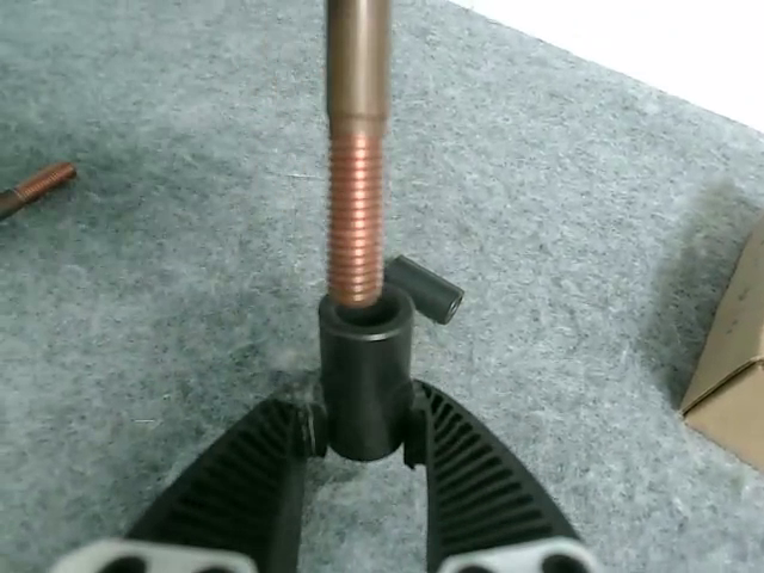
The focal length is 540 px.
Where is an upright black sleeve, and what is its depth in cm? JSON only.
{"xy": [364, 376], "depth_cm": 10.4}
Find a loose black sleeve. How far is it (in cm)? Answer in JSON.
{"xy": [429, 289], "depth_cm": 23.5}
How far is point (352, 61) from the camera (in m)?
0.09
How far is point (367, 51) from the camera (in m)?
0.09
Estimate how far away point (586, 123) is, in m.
0.36
